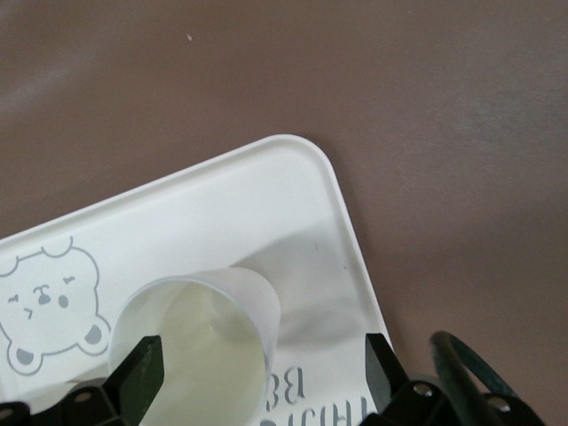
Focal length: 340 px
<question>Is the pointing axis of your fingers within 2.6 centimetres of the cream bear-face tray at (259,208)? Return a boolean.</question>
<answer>false</answer>
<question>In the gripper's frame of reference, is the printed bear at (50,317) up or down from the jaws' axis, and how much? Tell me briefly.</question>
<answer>Move the gripper 3.1 centimetres down.</answer>
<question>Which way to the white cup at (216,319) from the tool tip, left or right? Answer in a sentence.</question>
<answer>With the gripper as reference, the white cup at (216,319) sits to the left.</answer>
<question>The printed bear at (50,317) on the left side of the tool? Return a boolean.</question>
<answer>true</answer>
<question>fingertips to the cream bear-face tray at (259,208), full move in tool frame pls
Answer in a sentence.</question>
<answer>Move the gripper 0.6 centimetres left, 5.6 centimetres up and 7.3 centimetres forward.</answer>
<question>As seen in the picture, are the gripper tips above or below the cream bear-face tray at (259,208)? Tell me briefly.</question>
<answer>In the picture, the gripper tips are below the cream bear-face tray at (259,208).</answer>
